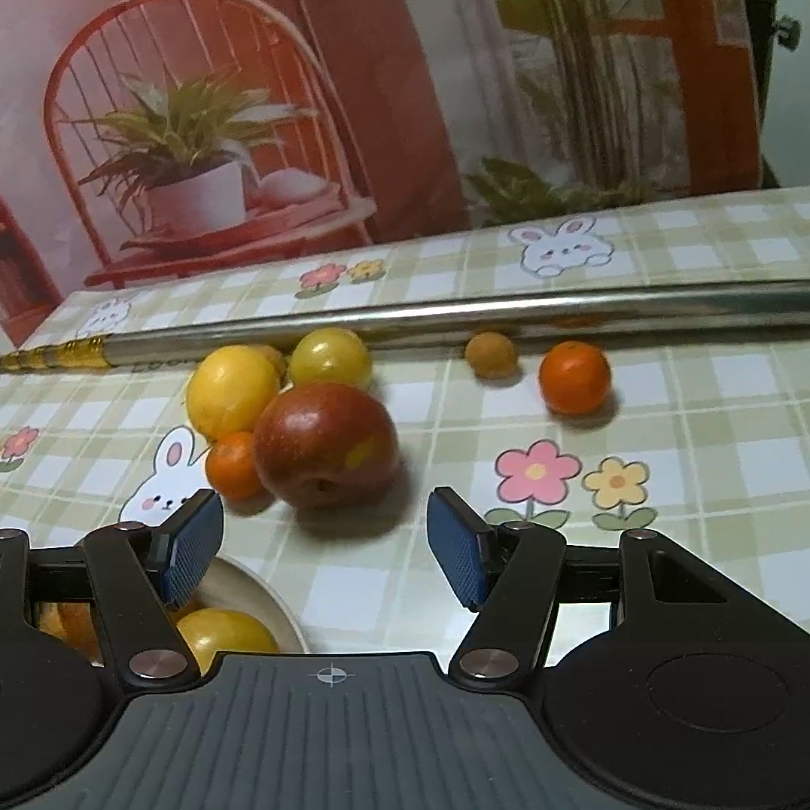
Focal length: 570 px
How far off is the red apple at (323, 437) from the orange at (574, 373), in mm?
About 137 mm

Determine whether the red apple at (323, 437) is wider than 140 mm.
Nope

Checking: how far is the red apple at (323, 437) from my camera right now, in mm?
About 270 mm

